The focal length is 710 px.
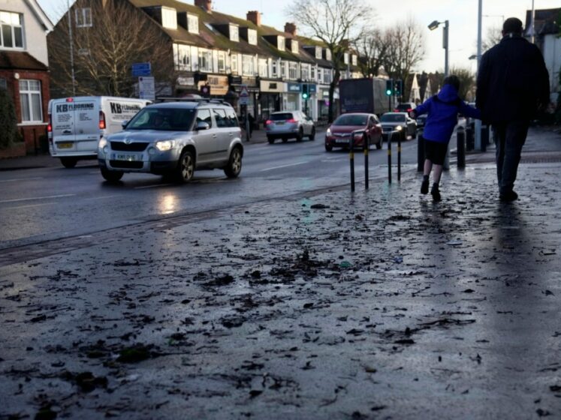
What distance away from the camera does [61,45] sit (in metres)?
46.8

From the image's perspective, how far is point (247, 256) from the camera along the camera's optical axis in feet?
22.7

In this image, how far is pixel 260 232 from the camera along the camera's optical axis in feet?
28.1

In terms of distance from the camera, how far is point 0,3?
34.6 m

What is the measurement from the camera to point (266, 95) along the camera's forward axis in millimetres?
74799

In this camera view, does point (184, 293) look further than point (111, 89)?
No

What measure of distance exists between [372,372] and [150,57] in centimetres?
4258

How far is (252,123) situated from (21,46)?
2251cm

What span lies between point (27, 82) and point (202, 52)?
87.4 feet

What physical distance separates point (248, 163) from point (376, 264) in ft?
58.1

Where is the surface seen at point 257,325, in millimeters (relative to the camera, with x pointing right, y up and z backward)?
(-144, -740, -4510)

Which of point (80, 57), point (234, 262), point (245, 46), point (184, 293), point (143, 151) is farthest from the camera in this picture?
point (245, 46)

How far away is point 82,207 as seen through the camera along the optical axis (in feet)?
38.7

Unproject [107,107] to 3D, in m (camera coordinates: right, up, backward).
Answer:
(-5.92, 3.50, -24.02)

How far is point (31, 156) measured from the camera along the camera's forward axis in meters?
32.1

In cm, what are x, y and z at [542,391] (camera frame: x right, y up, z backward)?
(123, -85, -334)

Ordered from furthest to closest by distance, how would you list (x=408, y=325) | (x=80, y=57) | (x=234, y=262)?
(x=80, y=57) > (x=234, y=262) > (x=408, y=325)

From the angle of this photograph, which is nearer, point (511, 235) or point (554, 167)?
point (511, 235)

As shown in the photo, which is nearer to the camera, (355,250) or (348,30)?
(355,250)

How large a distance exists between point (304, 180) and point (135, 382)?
13.5m

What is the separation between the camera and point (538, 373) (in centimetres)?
356

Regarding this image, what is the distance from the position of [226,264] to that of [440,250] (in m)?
2.11

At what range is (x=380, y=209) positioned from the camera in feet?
33.8
